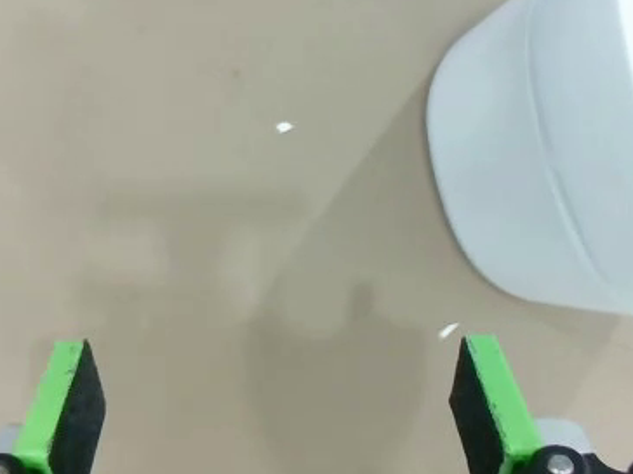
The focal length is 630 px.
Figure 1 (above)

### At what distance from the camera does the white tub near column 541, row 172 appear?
183 mm

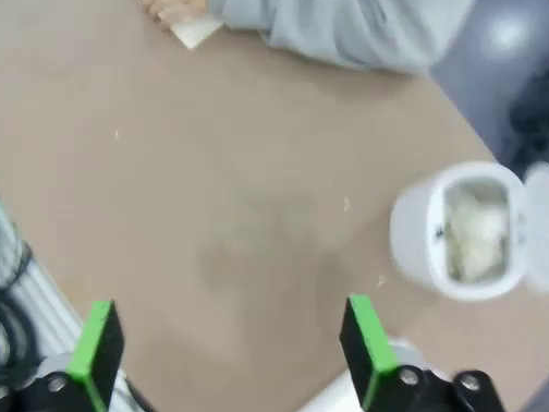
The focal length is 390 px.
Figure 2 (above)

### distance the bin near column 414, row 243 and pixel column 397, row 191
112 mm

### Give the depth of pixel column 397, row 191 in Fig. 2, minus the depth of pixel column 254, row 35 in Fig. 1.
262 mm

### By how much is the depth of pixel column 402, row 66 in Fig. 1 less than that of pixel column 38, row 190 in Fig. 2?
250 mm

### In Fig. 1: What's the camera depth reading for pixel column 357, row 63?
257 mm

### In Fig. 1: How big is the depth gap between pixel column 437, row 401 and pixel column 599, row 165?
105 mm

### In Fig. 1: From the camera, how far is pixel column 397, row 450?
257 mm

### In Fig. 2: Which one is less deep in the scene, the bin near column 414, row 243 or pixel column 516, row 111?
the bin near column 414, row 243

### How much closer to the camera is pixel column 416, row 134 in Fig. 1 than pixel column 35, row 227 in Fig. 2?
246 mm

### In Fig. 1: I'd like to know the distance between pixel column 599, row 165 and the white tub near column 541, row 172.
28 mm

